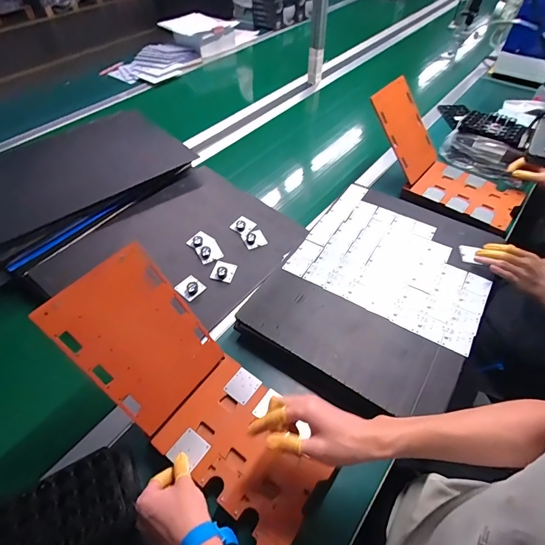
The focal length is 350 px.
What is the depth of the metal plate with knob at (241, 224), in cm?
84.2
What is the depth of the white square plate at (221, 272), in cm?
75.7
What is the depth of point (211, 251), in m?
0.777
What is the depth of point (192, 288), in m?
0.721
